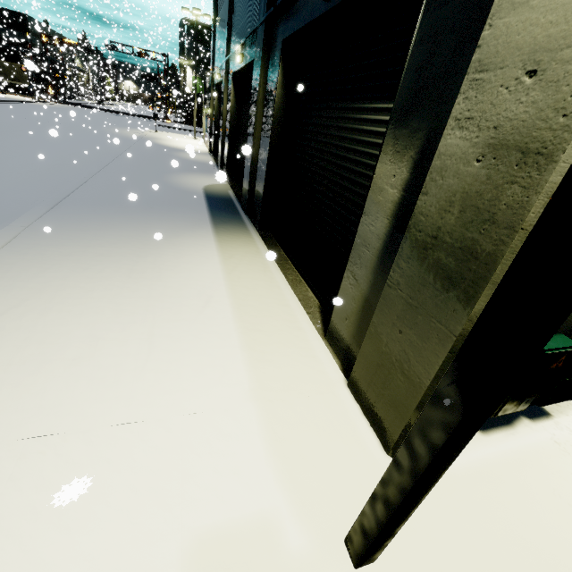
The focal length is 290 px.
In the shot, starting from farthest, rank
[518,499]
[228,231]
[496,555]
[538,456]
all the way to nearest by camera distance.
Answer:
1. [228,231]
2. [538,456]
3. [518,499]
4. [496,555]

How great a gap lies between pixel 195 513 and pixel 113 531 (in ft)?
1.81

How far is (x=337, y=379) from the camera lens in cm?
367

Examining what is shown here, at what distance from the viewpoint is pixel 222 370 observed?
348 centimetres

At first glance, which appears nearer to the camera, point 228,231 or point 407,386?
point 407,386

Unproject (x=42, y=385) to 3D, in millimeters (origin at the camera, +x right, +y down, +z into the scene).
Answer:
(-2482, 1015, 2914)

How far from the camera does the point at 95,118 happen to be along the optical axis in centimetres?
3409

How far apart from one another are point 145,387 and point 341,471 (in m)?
2.18

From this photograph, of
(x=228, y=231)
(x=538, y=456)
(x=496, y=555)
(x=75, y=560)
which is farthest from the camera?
(x=228, y=231)

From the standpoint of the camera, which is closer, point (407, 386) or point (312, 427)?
point (407, 386)

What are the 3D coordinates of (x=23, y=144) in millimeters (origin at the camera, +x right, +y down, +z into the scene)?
(-13192, -7124, 14383)

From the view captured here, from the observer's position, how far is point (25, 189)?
866 cm

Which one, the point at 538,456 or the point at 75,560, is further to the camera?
the point at 538,456

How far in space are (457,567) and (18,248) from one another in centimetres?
739

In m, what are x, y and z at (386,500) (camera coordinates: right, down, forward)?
(0.61, 1.30, 1.74)

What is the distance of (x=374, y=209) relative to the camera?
3.39 meters

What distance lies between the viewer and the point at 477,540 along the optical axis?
2367mm

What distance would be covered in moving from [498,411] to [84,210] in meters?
9.14

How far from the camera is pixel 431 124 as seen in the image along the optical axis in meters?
2.62

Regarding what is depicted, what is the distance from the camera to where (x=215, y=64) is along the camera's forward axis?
1917 cm

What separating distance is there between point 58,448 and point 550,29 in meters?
4.50

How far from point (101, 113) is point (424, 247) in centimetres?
5747

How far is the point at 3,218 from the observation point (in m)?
6.72
